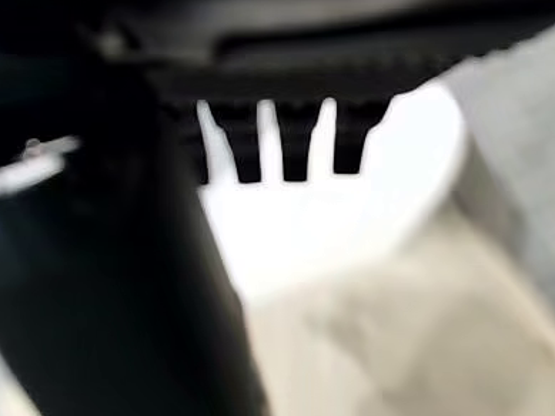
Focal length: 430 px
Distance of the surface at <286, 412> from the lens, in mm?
221 mm
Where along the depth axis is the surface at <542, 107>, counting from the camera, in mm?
944 mm
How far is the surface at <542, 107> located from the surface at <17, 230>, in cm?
111.1 cm
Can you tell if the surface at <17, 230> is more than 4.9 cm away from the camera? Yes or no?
yes
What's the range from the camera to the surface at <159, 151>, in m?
0.073 m
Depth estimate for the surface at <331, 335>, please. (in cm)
23.1 cm
